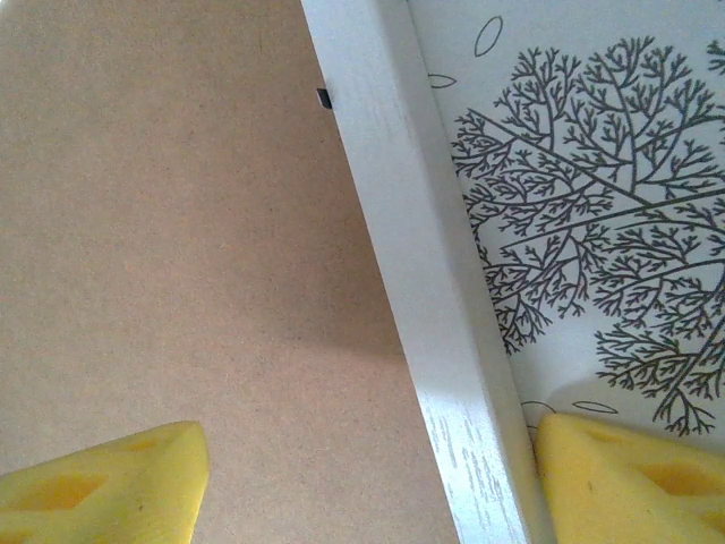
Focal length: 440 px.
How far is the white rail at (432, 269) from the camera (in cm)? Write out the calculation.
Physical span: about 1.9 cm
Endpoints: (385, 284), (476, 257)
Span in the image = sqrt((476 - 385)^2 + (284 - 257)^2) = 95 px
Distance = focal length * physical span / span in the image = 440 * 1.9 / 95 = 8.8 cm
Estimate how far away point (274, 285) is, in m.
0.127
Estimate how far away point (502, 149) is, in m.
0.086
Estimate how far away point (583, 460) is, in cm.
7.5
